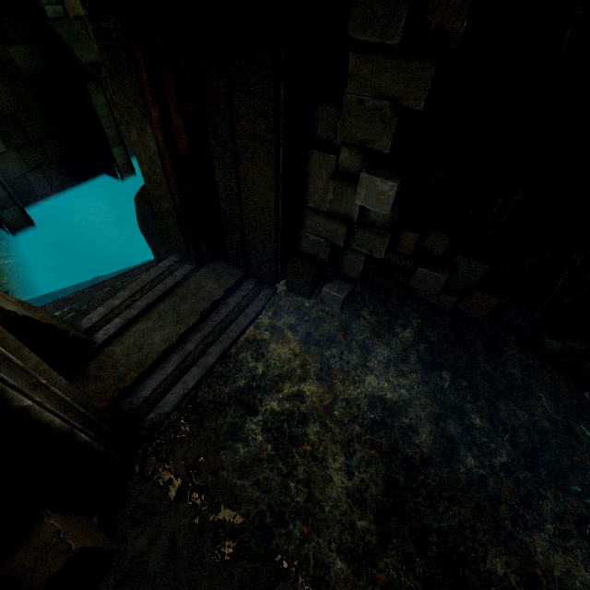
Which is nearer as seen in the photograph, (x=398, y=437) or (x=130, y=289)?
(x=398, y=437)

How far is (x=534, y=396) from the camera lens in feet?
11.7

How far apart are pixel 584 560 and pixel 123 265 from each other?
922 cm

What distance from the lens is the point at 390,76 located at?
2172mm

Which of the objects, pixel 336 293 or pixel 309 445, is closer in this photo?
pixel 309 445

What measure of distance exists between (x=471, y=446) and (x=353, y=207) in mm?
2778

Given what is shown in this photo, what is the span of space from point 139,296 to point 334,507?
136 inches

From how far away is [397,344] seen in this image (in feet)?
12.4

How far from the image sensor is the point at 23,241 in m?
7.58

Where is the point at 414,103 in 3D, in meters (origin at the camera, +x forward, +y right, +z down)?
(2.21, 0.89, -1.43)

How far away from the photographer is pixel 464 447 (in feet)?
10.1

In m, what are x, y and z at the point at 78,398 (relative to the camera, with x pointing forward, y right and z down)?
(2.04, -1.49, 0.72)

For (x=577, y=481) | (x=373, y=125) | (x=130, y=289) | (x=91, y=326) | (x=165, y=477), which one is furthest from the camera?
(x=130, y=289)

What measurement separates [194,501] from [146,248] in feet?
23.8

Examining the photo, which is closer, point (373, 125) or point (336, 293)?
point (373, 125)

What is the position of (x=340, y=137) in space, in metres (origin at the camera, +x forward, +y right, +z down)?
(2.61, 0.40, -1.39)

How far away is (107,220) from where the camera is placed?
8.88m

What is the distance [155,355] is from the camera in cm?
345

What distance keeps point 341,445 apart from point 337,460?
0.14m

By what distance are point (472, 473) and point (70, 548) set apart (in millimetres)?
3293

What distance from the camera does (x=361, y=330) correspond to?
3838 millimetres

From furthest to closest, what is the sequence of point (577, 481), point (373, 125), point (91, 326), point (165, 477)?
point (91, 326) → point (577, 481) → point (165, 477) → point (373, 125)

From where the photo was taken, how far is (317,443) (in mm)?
2959
